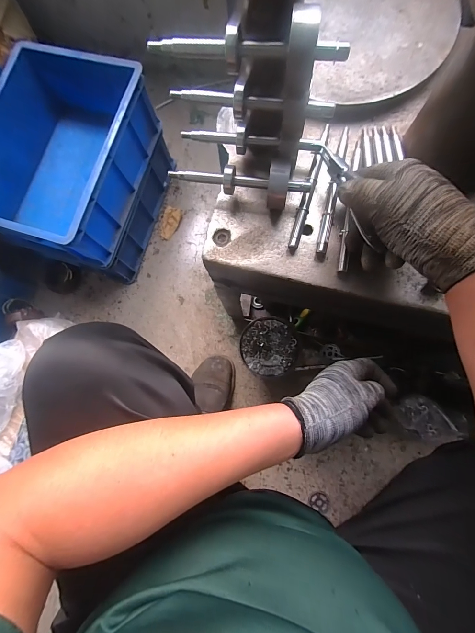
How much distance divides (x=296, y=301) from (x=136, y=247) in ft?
1.46

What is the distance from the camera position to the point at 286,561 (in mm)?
274

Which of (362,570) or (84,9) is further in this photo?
(84,9)

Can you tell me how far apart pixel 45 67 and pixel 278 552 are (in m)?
0.98

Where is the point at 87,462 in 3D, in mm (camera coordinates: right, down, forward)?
(-120, 117, 239)

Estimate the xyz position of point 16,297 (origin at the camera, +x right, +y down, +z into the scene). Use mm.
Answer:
(-592, -51, 803)

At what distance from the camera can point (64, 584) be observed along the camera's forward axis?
0.35 m

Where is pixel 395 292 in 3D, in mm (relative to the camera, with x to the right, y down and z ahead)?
(179, -27, 338)

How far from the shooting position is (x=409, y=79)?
0.36 meters

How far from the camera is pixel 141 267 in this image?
83.0 centimetres

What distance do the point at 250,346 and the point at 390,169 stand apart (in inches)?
17.37

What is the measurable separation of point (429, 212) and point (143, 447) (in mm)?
298

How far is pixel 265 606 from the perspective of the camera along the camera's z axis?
0.24 metres

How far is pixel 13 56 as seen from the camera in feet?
2.03

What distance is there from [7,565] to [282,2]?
1.468 ft

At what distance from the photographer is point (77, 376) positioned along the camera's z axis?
28.6cm

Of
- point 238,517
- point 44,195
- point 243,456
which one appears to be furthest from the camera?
point 44,195

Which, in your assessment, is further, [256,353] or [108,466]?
[256,353]

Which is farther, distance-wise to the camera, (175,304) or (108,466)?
(175,304)

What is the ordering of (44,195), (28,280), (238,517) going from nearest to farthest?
(238,517)
(44,195)
(28,280)

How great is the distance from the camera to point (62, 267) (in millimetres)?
802

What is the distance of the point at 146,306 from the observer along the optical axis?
0.81 m

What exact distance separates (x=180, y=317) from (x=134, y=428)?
54.0 cm
